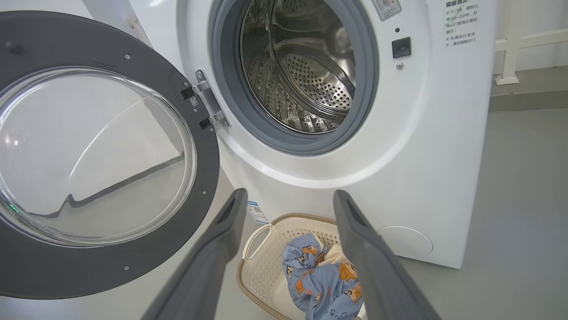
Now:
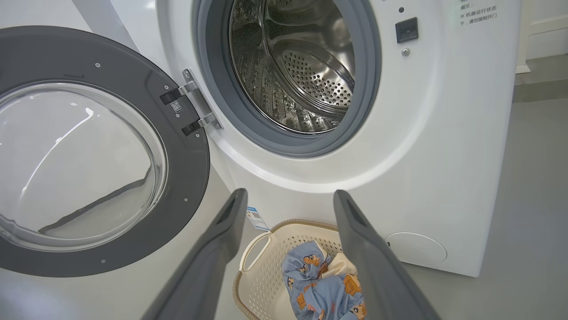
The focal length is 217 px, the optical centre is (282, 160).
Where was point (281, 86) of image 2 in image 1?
[284, 88]
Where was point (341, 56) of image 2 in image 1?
[342, 62]
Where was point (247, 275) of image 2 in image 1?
[250, 263]
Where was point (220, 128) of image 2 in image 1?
[228, 125]
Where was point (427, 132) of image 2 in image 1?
[416, 136]
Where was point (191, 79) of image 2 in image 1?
[203, 79]
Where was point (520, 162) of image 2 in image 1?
[505, 167]
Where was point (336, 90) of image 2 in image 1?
[336, 94]
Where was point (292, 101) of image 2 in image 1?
[294, 102]
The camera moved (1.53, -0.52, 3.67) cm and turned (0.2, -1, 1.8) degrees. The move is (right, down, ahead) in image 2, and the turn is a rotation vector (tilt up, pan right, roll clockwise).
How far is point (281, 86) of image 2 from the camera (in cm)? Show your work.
In image 1: (284, 88)
Lens distortion: small
Without the rotation = (284, 88) rotated by (-0.2, 1, -1.8) degrees = (286, 89)
Parallax in x = 286 - 281 = 5 px, too small to triangulate
Depth by eye ≈ 68.7 cm
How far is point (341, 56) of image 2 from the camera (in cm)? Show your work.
In image 1: (342, 62)
Lens distortion: small
Without the rotation = (342, 62) rotated by (-0.2, 1, -1.8) degrees = (343, 61)
Parallax in y = 61 - 56 = 5 px, too small to triangulate
Depth by eye ≈ 58.2 cm
